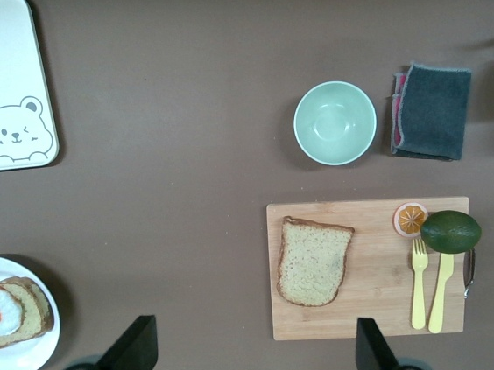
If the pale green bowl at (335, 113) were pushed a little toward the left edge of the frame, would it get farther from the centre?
no
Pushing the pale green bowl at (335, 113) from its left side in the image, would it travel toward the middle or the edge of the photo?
the edge
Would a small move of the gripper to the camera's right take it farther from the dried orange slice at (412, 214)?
no
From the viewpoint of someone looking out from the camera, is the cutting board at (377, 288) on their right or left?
right
